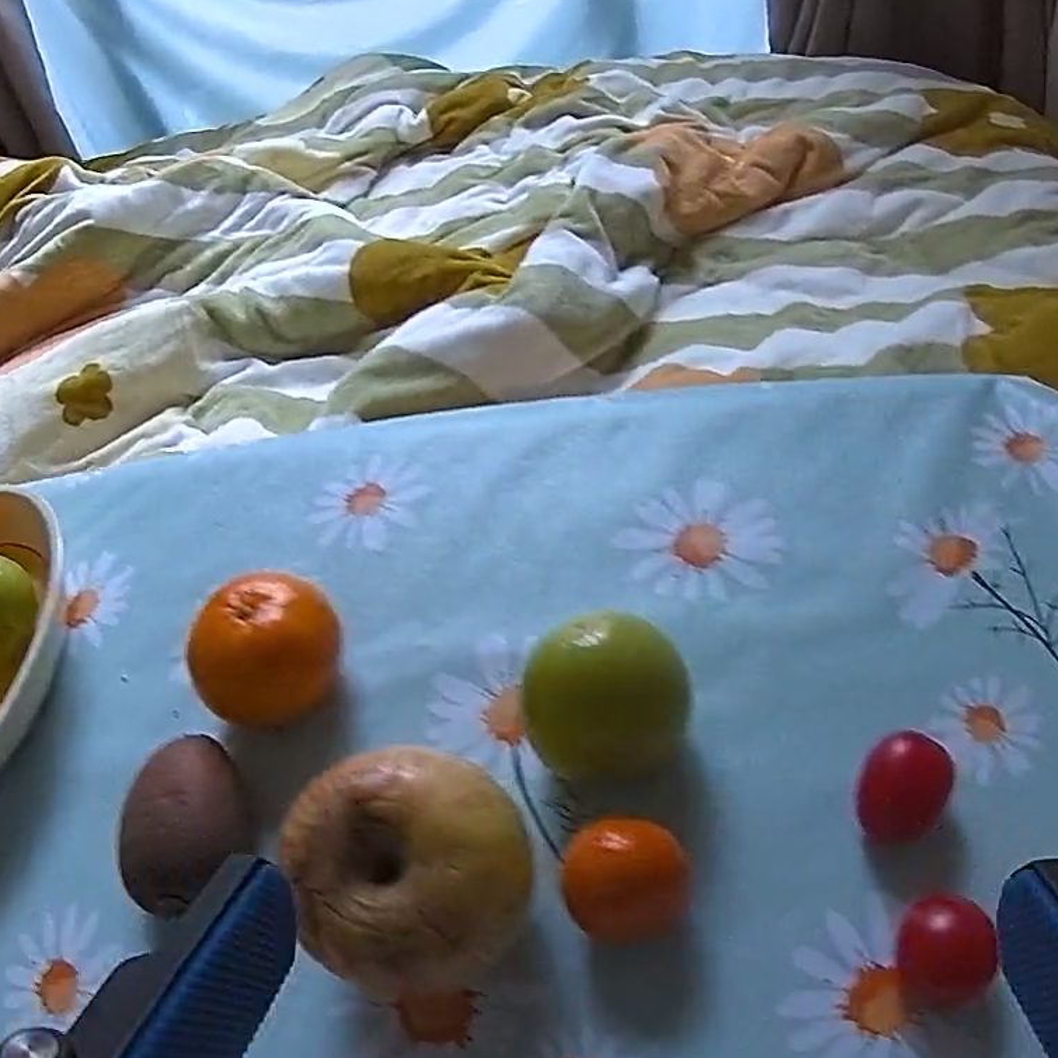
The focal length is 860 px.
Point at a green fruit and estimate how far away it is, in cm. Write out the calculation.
Position in the image: (602, 686)
Edges: (522, 700), (689, 689)
Apparent span = sqrt((689 - 522)^2 + (700 - 689)^2) = 167 px
Actual span: about 5.0 cm
Distance = focal length * actual span / apparent span = 860 * 5.0 / 167 = 25.7 cm
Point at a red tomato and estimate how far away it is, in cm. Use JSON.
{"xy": [905, 782], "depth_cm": 24.6}
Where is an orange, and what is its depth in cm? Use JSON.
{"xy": [267, 636], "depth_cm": 27.5}
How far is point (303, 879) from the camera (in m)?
0.210
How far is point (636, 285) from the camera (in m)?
0.710
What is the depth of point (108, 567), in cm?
36.1
